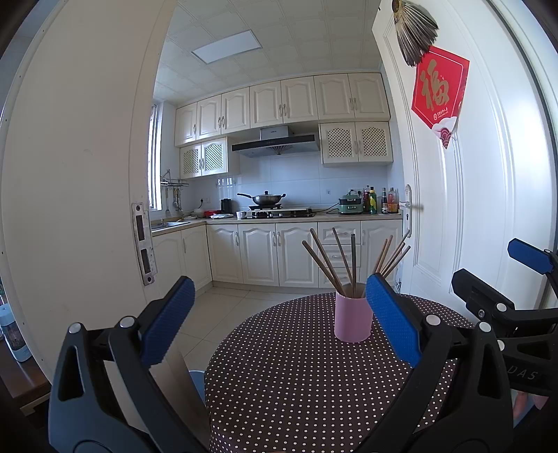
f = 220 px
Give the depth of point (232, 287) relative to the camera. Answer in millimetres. about 2210 mm
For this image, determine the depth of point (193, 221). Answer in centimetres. about 212.4 cm
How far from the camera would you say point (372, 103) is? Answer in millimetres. about 1812 mm
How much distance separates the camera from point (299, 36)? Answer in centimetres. about 130.3 cm
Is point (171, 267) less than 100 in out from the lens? yep
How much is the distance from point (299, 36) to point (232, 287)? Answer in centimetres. about 250.0 cm
